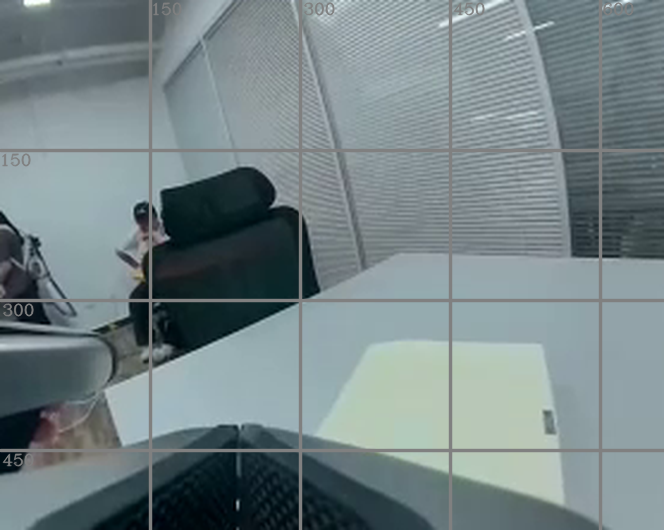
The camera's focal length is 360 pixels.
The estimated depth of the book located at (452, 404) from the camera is 0.382 m.
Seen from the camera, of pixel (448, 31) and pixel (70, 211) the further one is pixel (70, 211).
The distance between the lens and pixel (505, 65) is 1.227 m.
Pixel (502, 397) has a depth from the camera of 0.373 m.
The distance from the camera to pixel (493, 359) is 0.446 m.
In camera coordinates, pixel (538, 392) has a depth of 0.365 m.
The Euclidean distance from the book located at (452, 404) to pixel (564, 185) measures 1.189 m.
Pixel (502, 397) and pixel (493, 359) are 0.079 m apart.
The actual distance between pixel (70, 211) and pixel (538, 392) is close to 3.853 m.
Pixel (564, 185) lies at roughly 1.237 m from the camera.
